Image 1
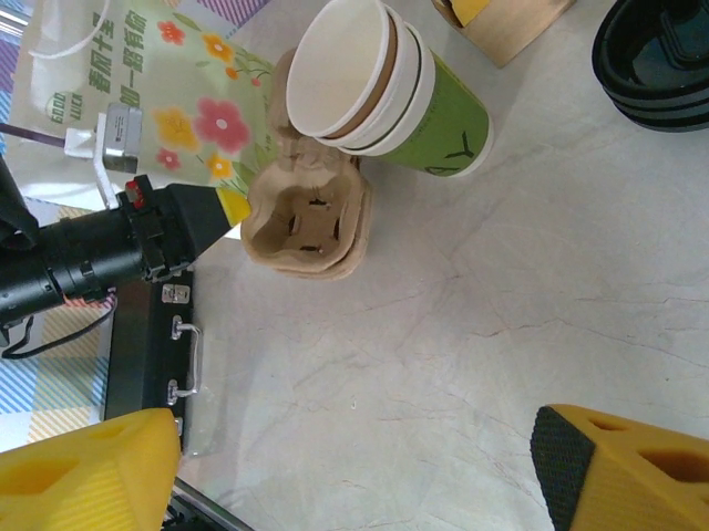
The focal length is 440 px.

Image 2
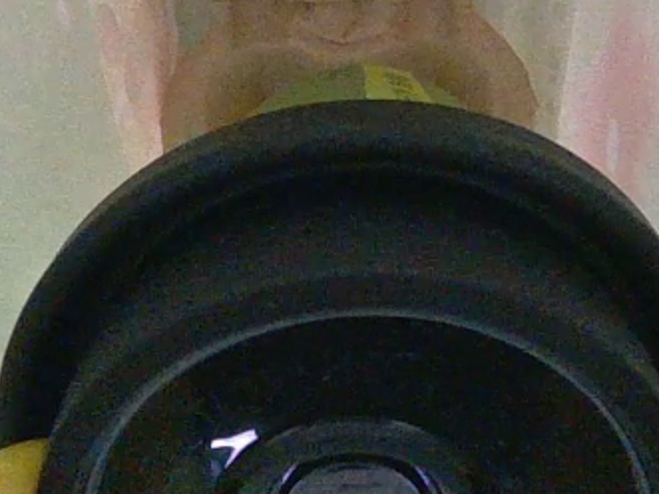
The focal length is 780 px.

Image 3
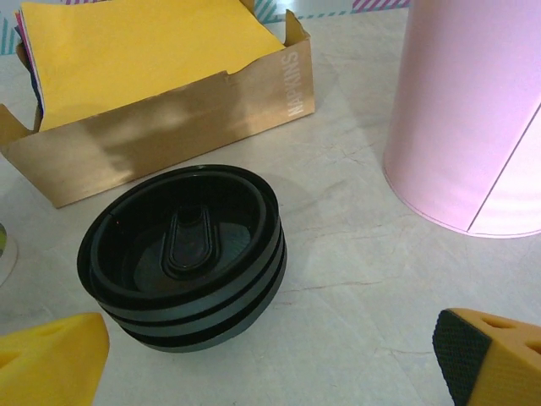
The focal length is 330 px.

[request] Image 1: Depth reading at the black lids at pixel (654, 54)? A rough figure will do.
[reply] About 24 cm.
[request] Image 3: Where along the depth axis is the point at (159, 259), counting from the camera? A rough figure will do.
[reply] About 16 cm.
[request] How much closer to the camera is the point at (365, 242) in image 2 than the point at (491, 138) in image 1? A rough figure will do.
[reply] 26 cm.
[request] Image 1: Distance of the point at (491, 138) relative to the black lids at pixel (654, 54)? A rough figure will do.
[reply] About 11 cm.
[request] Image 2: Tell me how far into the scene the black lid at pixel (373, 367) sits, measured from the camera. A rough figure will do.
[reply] About 8 cm.
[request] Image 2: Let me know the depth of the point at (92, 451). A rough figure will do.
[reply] About 8 cm.
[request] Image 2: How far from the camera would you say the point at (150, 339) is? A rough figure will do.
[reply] About 7 cm.
